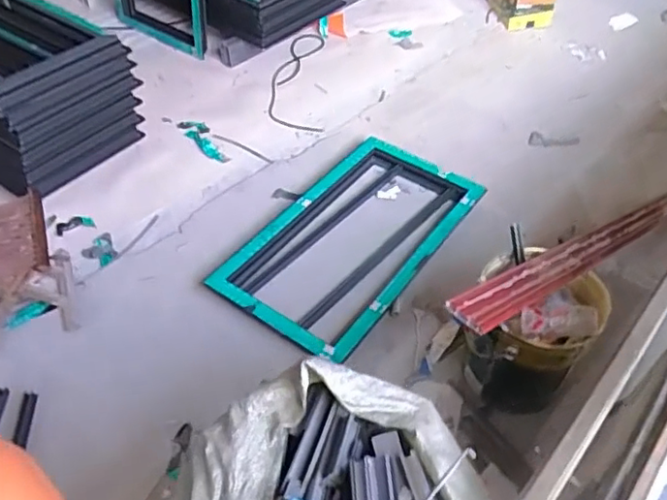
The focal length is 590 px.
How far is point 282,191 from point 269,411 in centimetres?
137.0

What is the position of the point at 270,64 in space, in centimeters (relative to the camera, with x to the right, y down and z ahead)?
(-28.0, -83.3, 266.2)

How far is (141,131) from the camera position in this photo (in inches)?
87.83

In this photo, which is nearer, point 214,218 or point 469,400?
point 469,400

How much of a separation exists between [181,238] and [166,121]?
0.649 metres

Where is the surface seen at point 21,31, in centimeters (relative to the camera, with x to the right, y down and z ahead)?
(-117.7, -82.6, 226.0)

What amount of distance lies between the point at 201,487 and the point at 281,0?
2339 millimetres

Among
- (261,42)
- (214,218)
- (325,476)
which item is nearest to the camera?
(325,476)

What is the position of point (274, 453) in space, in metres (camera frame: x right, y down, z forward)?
(-0.079, 0.275, 0.802)

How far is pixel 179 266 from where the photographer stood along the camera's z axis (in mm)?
1846

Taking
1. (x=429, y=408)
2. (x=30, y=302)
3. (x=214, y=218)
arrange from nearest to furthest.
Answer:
1. (x=429, y=408)
2. (x=30, y=302)
3. (x=214, y=218)

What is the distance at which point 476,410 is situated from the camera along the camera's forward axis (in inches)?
59.93

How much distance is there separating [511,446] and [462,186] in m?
0.913

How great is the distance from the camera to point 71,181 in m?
2.049

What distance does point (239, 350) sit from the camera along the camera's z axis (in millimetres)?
1696

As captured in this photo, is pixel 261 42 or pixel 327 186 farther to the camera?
pixel 261 42

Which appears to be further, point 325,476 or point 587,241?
point 587,241

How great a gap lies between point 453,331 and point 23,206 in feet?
4.070

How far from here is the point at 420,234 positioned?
193.3 centimetres

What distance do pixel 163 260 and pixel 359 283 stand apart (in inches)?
24.44

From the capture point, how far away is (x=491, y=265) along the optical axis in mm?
1452

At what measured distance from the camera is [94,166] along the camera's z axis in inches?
83.84

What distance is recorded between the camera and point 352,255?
185.5 cm
